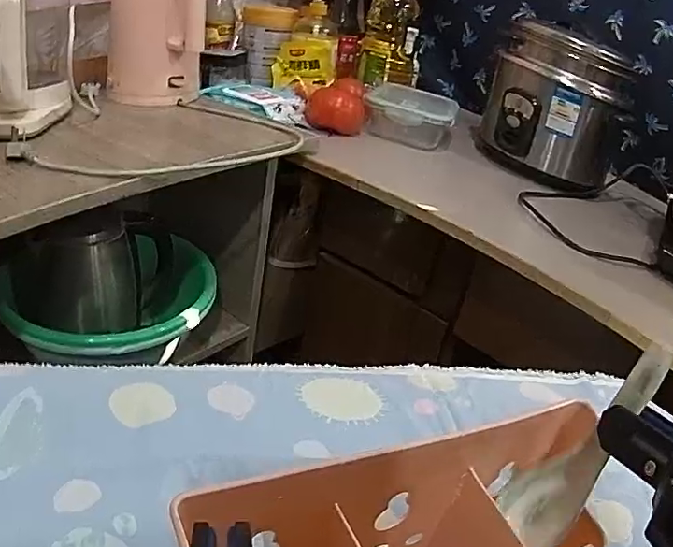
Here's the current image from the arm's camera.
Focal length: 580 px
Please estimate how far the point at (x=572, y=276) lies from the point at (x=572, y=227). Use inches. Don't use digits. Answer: seven inches
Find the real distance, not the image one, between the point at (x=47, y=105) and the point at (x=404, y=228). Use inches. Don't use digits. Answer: twenty-two inches
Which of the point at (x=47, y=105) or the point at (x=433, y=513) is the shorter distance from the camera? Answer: the point at (x=433, y=513)
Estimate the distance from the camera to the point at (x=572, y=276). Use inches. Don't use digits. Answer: twenty-six inches
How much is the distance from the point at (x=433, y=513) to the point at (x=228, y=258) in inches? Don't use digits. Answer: twenty-nine inches
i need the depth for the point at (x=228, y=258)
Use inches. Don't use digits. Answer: thirty-six inches
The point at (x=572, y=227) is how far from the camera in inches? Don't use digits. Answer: thirty-one inches
